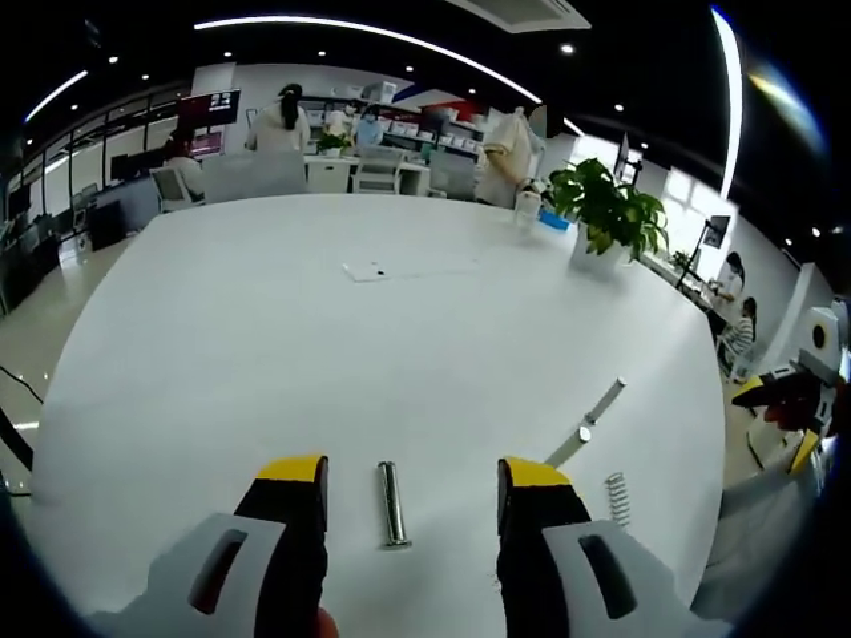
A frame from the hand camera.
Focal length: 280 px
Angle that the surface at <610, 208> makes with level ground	89 deg
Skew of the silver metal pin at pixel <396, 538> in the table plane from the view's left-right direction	79 deg
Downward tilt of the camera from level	33 deg
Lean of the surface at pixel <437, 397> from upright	90 deg
